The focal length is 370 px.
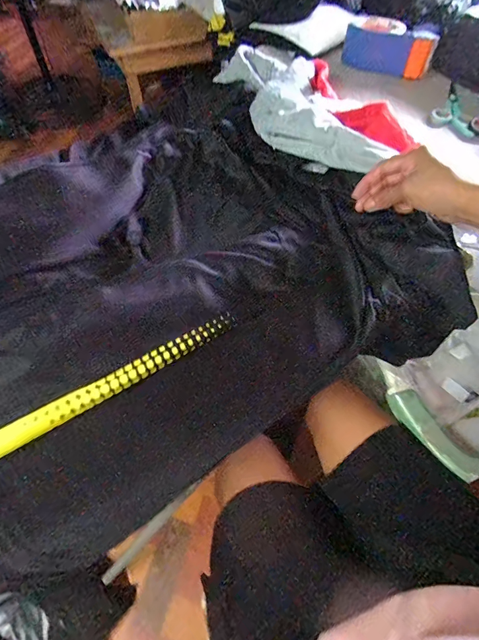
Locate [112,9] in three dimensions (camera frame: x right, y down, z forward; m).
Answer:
(-0.583, -1.424, 1.706)

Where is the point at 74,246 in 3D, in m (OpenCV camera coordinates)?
(-0.197, -0.087, 0.444)

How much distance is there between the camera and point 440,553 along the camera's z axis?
47.9cm

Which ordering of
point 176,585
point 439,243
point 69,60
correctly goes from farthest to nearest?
point 69,60, point 176,585, point 439,243

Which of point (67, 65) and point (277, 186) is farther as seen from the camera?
point (67, 65)

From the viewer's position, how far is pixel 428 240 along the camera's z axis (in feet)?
1.497

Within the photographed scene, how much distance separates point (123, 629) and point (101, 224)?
86.0 centimetres

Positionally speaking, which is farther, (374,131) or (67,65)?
(67,65)

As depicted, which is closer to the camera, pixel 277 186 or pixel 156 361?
pixel 156 361

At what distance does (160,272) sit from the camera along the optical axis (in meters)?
0.415

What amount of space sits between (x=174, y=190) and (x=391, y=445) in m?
0.466

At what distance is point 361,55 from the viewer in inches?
26.54

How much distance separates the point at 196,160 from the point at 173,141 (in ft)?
0.190

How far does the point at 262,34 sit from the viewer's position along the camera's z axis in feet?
2.396

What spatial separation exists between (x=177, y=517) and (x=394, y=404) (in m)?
0.637

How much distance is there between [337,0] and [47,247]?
0.729 m

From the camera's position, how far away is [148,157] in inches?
20.17

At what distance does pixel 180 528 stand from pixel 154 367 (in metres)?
0.727

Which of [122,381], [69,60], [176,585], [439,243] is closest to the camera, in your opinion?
[122,381]

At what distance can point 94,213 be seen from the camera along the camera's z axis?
0.465 metres

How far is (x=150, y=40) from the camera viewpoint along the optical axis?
1.595 m

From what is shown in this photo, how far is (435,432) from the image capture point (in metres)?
0.530

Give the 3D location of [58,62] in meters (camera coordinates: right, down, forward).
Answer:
(-0.990, -1.406, 2.031)
